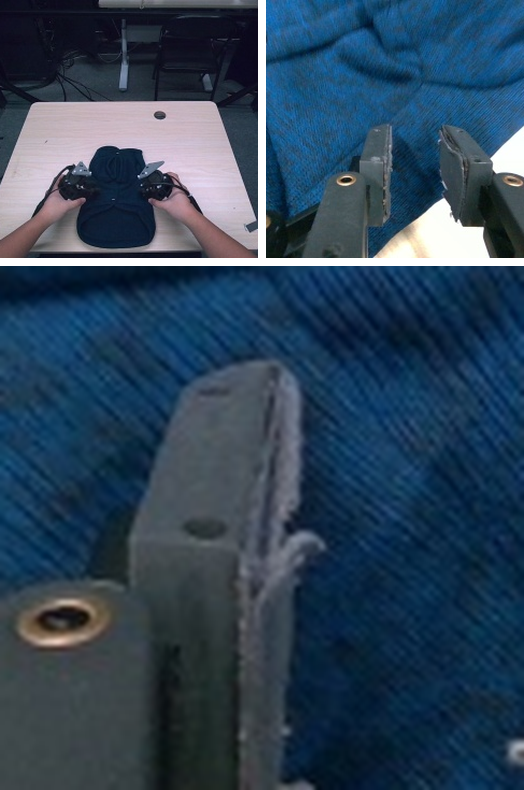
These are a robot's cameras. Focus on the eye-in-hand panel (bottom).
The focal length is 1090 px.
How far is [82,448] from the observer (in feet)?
0.32

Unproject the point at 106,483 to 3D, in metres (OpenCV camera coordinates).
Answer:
(-0.013, -0.004, 0.095)

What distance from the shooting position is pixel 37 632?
6.9 cm

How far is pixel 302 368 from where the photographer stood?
98mm

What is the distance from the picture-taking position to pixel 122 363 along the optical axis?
3.86 inches

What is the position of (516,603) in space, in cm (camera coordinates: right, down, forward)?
(2.2, 0.6, 9.3)

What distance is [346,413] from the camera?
0.10m

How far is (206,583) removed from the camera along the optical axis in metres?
0.07

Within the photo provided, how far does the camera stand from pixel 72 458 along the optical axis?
96mm

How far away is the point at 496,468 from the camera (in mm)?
96

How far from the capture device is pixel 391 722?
0.09m

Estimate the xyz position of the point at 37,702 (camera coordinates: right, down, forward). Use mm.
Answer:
(-12, 10, 63)
